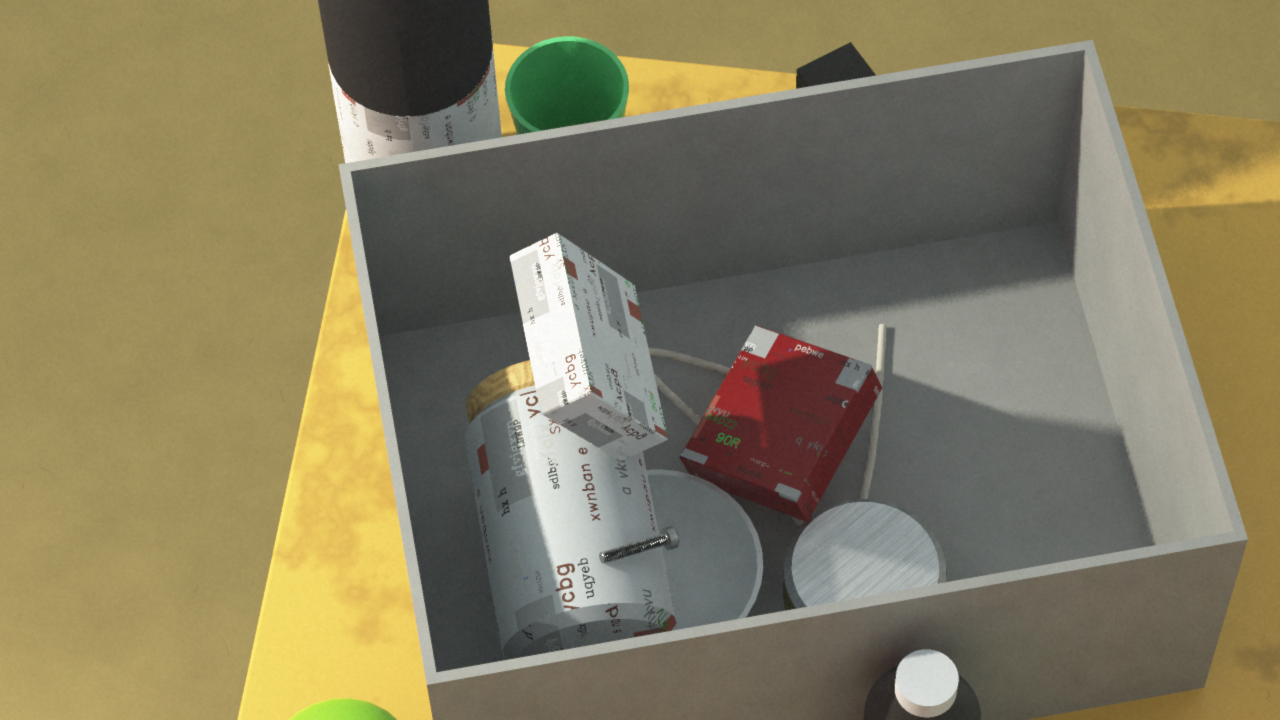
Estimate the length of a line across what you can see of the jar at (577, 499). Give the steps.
Actual span: about 8.8 cm
Opposite edges: (479, 517), (649, 486)
Span in the image = sqrt((649 - 479)^2 + (517 - 486)^2) = 173 px
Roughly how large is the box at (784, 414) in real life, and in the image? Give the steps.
Actual span: about 9.1 cm
Opposite edges: (739, 496), (822, 348)
Span in the image = sqrt((822 - 739)^2 + (496 - 348)^2) = 170 px
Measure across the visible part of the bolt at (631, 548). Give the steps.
Actual span: about 4.2 cm
Opposite edges: (599, 558), (677, 536)
Span in the image = sqrt((677 - 599)^2 + (558 - 536)^2) = 81 px
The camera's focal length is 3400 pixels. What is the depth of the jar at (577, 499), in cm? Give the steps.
Depth = focal length * actual span / span in the image = 3400 * 8.8 / 173 = 172.9 cm
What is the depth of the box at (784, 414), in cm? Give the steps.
Depth = focal length * actual span / span in the image = 3400 * 9.1 / 170 = 182.0 cm
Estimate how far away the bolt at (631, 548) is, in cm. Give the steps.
Depth = focal length * actual span / span in the image = 3400 * 4.2 / 81 = 176.3 cm
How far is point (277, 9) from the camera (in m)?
2.79
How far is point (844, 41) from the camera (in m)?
2.77
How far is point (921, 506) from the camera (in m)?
1.83
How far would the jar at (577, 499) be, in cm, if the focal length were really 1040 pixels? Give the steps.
Depth = focal length * actual span / span in the image = 1040 * 8.8 / 173 = 52.9 cm
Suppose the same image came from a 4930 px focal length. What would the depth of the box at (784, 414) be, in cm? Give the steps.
Depth = focal length * actual span / span in the image = 4930 * 9.1 / 170 = 263.9 cm
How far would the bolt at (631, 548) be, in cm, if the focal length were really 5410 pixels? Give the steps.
Depth = focal length * actual span / span in the image = 5410 * 4.2 / 81 = 280.5 cm
